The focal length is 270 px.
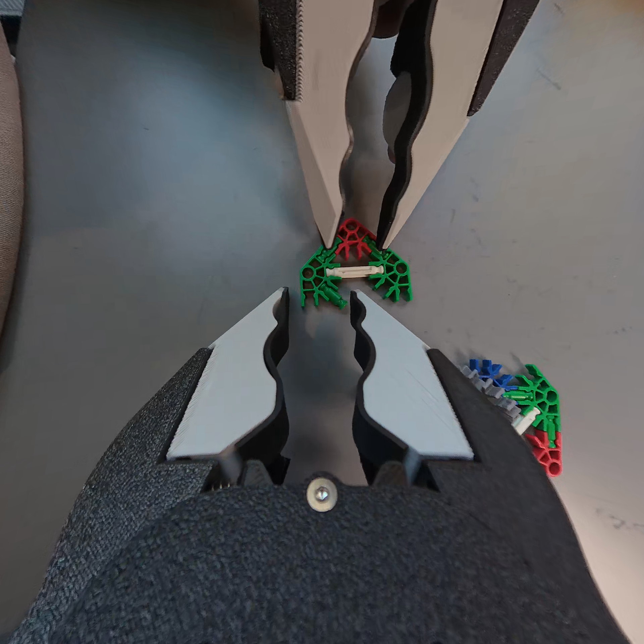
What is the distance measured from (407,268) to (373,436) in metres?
0.110

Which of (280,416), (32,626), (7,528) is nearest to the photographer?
(32,626)

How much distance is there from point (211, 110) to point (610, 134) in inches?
10.20

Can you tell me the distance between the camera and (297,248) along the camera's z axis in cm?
15.9

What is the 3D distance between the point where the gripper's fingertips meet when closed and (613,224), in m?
0.193

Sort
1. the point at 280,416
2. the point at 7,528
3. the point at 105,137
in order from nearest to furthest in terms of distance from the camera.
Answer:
the point at 280,416 → the point at 7,528 → the point at 105,137

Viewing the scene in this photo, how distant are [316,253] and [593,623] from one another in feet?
0.487

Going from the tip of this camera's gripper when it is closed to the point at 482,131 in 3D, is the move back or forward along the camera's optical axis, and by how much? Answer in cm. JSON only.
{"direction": "forward", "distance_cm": 2.2}

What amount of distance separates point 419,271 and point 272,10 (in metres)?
0.126

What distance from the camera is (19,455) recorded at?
138 millimetres

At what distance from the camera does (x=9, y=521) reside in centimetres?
13.4

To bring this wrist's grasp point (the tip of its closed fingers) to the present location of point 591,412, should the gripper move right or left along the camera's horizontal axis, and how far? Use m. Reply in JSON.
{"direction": "right", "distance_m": 0.156}

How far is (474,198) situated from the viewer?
169mm

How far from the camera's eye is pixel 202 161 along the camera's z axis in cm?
16.1

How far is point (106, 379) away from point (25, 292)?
2.57 inches

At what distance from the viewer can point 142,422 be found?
69mm

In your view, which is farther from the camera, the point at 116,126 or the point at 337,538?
the point at 116,126

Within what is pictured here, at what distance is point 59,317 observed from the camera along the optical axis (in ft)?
0.481

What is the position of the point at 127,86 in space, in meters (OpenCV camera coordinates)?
(-0.118, -0.143, 0.164)

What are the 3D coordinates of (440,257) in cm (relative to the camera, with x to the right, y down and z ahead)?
(7.2, -3.9, 16.3)

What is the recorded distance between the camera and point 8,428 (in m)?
0.139

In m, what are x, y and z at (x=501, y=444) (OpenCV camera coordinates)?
(0.043, 0.029, 0.065)

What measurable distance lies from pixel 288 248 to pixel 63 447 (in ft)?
0.518

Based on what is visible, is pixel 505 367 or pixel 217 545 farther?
pixel 505 367

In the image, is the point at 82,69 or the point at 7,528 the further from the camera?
the point at 82,69

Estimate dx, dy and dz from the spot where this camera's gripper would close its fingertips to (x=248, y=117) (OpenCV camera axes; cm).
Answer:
(-4.5, -11.1, 1.4)

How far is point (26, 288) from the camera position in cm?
14.7
